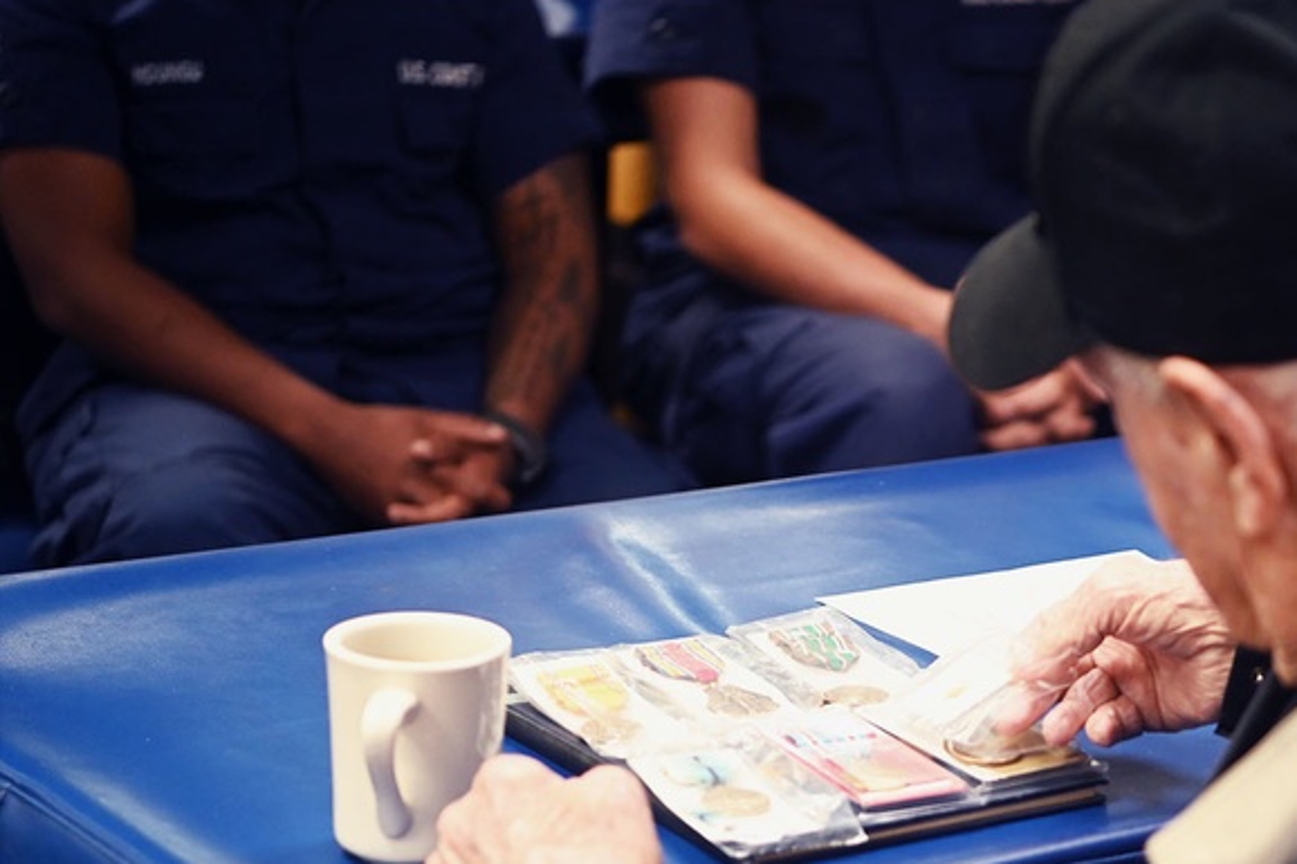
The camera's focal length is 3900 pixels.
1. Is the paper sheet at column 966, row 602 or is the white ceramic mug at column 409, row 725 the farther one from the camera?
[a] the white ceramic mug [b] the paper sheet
b
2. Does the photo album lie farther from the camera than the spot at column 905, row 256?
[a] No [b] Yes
a
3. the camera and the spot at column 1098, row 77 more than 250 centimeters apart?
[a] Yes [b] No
b
